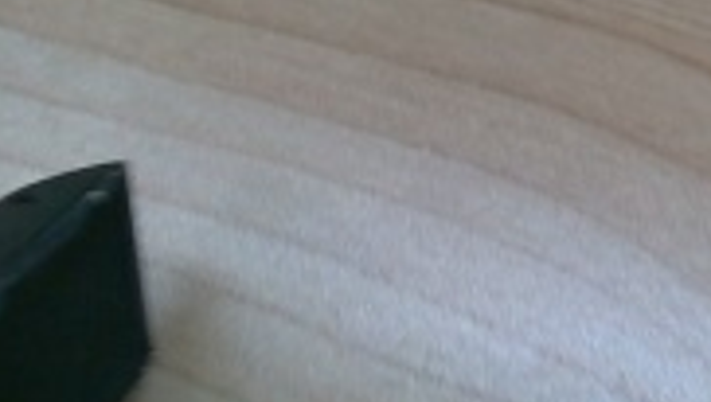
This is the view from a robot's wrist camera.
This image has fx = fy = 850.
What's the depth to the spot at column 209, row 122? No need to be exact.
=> 4 inches.
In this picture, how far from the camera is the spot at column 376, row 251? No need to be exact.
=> 4 inches.
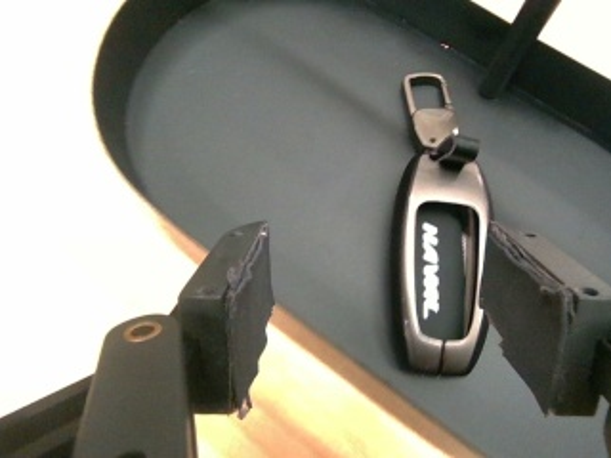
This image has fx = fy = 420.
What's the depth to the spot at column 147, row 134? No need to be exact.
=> 8 inches.
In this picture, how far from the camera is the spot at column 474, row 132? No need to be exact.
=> 7 inches.
